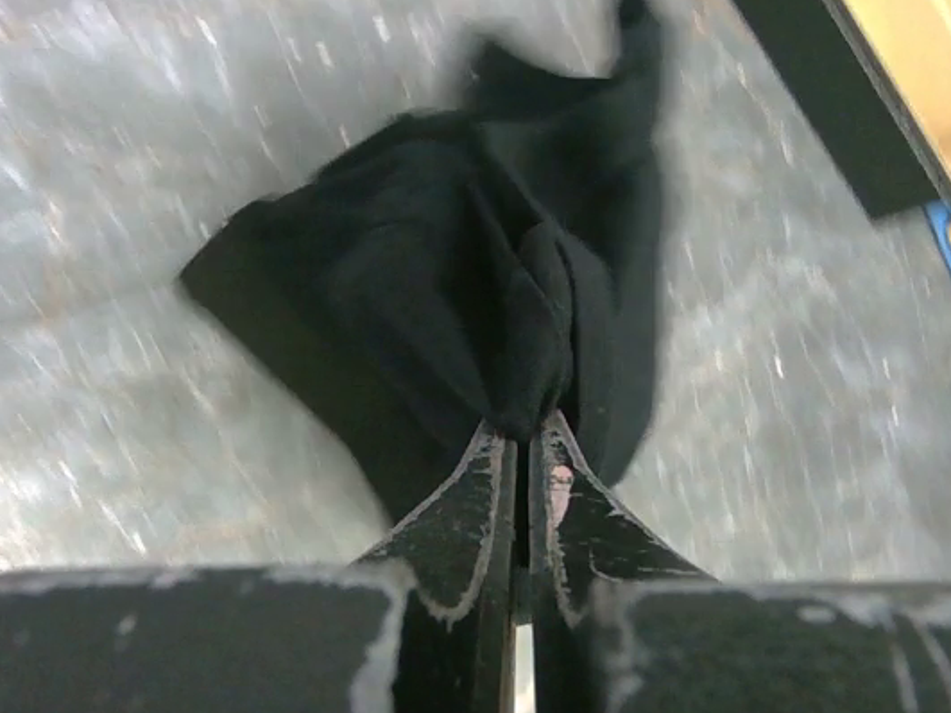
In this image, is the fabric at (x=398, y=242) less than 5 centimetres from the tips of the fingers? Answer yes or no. No
